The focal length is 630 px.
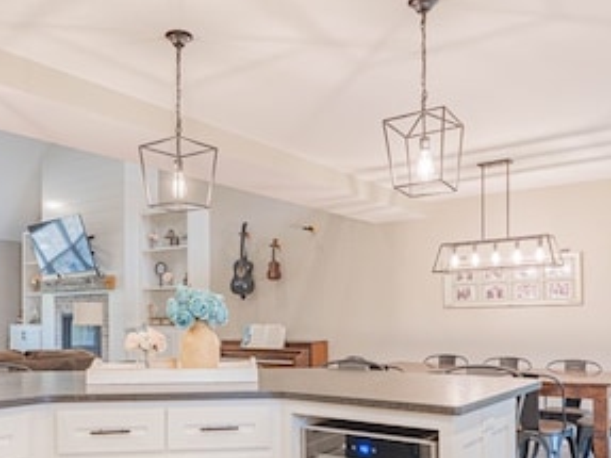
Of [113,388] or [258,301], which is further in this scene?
[258,301]

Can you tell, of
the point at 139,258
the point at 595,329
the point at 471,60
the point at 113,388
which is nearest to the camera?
the point at 113,388

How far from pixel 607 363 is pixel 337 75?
12.9 ft

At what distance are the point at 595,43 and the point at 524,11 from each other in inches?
21.3

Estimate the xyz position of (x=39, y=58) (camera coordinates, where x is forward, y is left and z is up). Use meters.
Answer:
(3.19, 1.33, 0.83)

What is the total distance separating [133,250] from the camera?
866cm

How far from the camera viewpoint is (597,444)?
4031 millimetres

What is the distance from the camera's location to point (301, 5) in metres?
2.73

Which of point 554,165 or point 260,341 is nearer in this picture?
point 554,165

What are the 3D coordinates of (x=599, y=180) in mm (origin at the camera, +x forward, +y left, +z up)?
(5903, -2622, 399)

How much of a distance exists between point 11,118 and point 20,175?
22.5 feet

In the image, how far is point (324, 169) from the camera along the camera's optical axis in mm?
5497

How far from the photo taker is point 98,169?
29.8 ft

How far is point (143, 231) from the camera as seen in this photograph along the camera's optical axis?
8826mm

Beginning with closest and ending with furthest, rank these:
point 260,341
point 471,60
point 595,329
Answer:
point 471,60
point 595,329
point 260,341

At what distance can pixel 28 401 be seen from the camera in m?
2.06

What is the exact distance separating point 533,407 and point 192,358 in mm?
2499

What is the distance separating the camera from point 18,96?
3176 millimetres

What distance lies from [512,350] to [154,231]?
202 inches

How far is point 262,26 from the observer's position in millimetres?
2914

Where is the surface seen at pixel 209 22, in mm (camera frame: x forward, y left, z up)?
(2865, 428, 882)

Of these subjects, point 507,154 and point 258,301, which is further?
point 258,301

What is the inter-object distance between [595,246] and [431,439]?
179 inches
